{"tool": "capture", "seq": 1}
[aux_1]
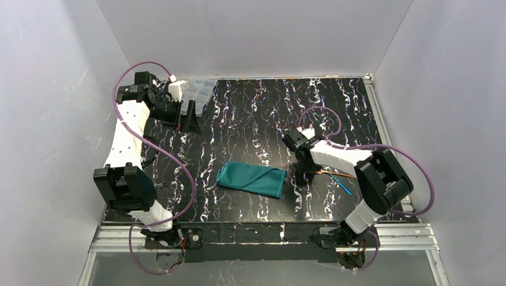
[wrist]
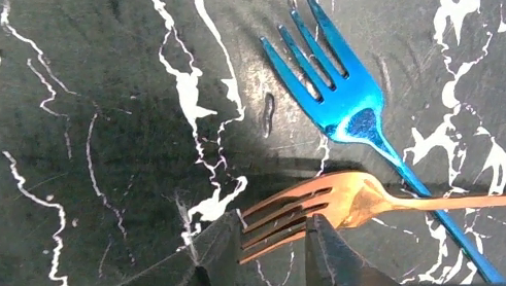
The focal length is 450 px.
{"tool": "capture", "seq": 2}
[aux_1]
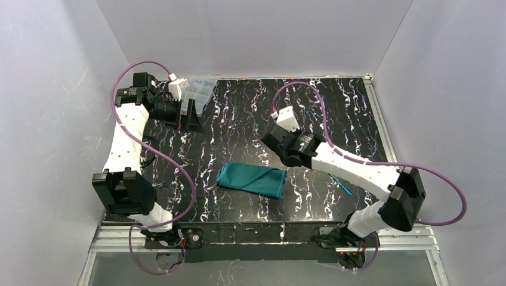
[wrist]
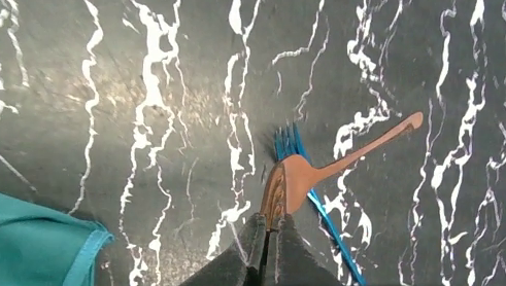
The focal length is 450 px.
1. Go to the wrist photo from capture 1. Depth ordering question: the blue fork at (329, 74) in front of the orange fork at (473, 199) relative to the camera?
yes
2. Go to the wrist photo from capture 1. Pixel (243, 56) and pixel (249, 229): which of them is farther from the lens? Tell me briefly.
Pixel (249, 229) is deeper.
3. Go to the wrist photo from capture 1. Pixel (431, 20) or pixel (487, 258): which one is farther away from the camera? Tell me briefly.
It would be pixel (487, 258).
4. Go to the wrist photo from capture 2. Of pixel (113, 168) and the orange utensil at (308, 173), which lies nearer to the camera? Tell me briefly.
Pixel (113, 168) is nearer.
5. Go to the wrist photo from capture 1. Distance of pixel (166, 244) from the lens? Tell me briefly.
I'd estimate 152 millimetres.
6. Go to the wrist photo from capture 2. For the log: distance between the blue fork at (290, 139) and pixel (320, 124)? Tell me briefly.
I'd say 30 millimetres.
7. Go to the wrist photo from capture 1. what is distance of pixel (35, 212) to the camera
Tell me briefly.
138 millimetres, roughly.
